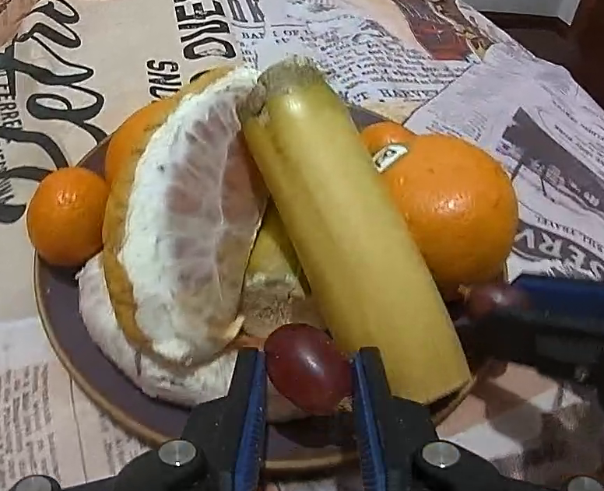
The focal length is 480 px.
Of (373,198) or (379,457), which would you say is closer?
(379,457)

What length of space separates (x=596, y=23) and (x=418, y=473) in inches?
93.33

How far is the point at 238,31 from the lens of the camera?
36.7cm

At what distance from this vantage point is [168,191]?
13.2 cm

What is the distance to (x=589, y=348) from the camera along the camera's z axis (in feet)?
0.37

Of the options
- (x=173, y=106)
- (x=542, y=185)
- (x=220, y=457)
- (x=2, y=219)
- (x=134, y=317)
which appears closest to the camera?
(x=220, y=457)

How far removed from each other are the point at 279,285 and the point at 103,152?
0.12 meters

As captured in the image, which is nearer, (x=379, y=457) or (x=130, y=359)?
(x=379, y=457)

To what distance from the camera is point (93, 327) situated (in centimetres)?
14.5

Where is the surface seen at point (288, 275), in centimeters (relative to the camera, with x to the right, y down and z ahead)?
(-0.4, 1.0, 15.3)

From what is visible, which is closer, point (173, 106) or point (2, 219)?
point (173, 106)

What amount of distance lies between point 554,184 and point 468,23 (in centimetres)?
30.9

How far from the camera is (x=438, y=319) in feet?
0.44

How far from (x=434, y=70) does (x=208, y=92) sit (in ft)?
0.82

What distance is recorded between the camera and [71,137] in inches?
9.95

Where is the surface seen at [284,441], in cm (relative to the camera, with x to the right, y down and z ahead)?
(-0.6, 6.0, 13.9)

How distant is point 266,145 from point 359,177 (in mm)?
29

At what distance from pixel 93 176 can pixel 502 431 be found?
7.00 inches

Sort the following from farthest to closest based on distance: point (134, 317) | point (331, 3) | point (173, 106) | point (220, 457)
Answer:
point (331, 3), point (173, 106), point (134, 317), point (220, 457)

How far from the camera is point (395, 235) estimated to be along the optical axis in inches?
5.38

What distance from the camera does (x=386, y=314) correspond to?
13.0cm

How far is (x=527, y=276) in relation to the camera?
0.497ft

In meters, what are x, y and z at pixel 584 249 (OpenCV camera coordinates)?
(0.146, 0.002, 0.217)
